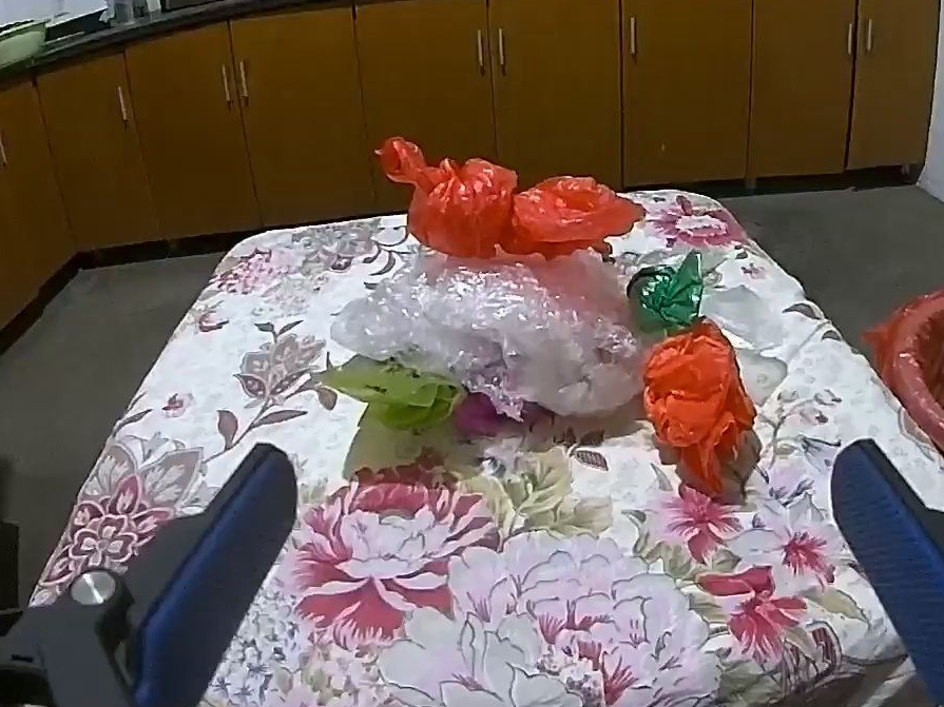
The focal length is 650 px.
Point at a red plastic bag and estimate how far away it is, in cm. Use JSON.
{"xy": [462, 204], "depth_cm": 39.2}
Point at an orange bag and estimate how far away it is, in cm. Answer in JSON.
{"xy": [702, 413], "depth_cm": 33.3}
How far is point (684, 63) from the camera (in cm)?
186.8
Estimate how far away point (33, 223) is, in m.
1.524
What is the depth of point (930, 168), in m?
2.125
